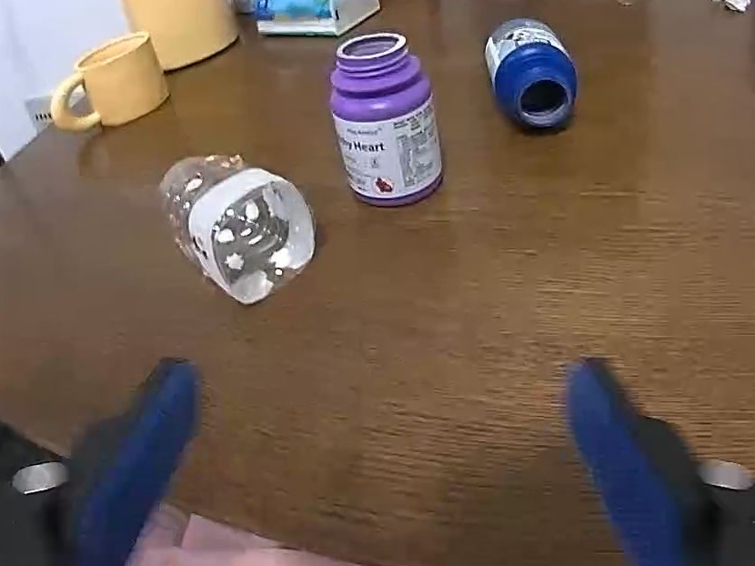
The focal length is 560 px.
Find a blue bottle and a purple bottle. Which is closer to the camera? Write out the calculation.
Blue bottle: at (529, 67), depth ≈ 36.8 cm
Purple bottle: at (383, 108), depth ≈ 31.8 cm
Compare the depths: 31.8 < 36.8
Closer to the camera: purple bottle
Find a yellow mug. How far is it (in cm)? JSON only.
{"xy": [120, 75], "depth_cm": 53.7}
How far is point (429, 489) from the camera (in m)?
0.204
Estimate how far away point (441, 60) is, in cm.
53.9
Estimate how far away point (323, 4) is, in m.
0.624
